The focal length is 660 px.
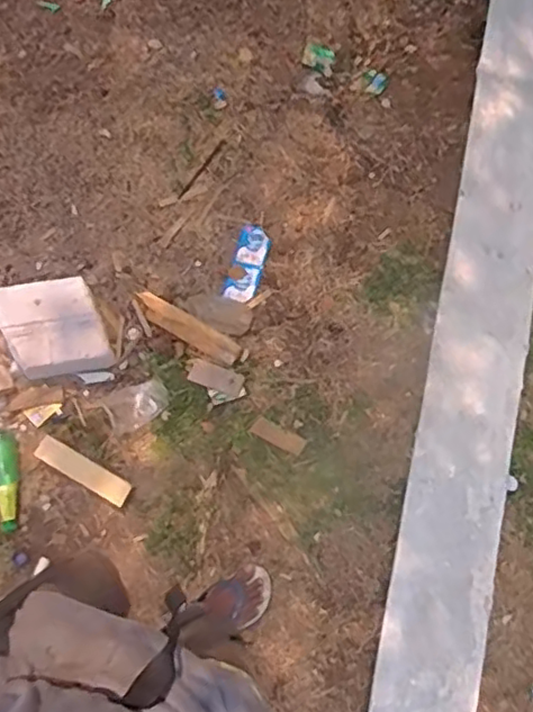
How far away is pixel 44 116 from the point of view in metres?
1.683

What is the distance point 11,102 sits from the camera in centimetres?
169.0

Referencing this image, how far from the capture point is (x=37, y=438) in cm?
148.6

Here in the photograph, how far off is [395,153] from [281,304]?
19.05 inches

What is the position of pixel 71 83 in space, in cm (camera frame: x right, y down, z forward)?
(-48.3, -67.3, 170.6)

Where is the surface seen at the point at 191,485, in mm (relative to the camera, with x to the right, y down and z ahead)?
(-164, 284, 1428)

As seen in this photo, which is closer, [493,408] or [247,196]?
[493,408]

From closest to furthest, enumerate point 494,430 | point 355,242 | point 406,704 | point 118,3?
point 406,704 < point 494,430 < point 355,242 < point 118,3

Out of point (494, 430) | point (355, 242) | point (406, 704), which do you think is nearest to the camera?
point (406, 704)

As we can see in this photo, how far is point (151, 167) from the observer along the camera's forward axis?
5.446ft

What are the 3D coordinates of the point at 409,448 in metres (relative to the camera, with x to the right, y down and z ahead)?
(0.315, 0.203, 1.420)

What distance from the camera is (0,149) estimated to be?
1668mm

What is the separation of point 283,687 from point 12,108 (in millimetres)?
1488

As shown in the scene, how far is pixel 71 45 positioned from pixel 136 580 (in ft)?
4.326

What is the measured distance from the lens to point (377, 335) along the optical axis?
1.529 metres

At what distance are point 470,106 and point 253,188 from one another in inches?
22.33

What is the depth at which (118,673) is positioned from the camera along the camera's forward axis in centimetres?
51.8

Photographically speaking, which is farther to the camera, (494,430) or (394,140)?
(394,140)

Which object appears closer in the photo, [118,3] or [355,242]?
[355,242]

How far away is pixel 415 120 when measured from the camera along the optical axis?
1677 millimetres

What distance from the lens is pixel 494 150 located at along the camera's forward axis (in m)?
1.603

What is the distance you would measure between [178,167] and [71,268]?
359 mm

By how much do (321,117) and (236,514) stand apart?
3.326 ft
